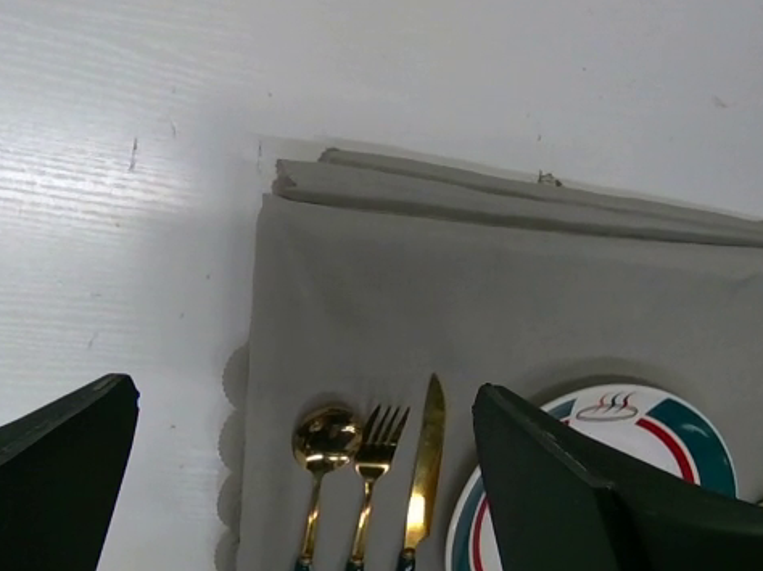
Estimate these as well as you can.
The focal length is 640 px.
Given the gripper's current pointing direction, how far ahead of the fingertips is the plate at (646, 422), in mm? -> About 120 millimetres, forward only.
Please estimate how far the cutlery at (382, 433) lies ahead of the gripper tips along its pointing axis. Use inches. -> Roughly 3.9 inches.
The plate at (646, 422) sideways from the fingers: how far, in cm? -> 20.4 centimetres to the right, more or less.
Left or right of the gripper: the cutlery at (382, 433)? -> Right, as far as I can tell.
